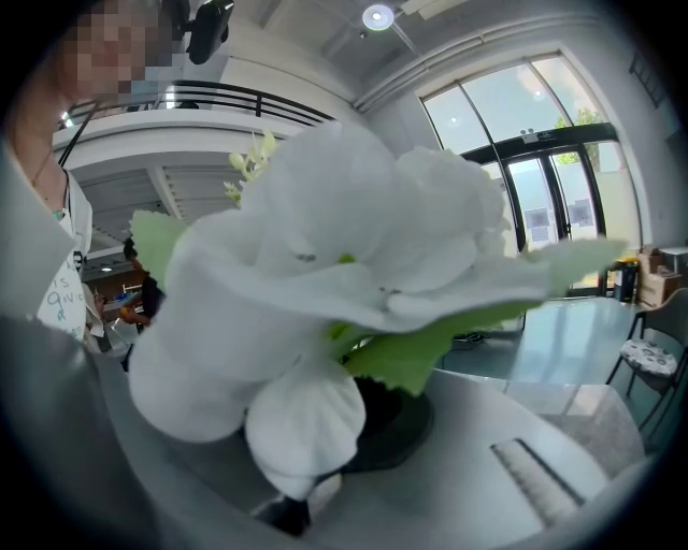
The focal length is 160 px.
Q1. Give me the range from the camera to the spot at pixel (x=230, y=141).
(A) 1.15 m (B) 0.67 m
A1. A

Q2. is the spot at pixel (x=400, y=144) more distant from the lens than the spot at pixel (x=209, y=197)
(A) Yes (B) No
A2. A

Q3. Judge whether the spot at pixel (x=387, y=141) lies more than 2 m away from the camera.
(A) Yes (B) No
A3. A

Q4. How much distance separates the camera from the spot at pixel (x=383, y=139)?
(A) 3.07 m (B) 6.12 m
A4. A

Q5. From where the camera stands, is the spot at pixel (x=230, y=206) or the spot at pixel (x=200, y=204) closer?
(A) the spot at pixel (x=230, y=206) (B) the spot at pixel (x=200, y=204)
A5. B

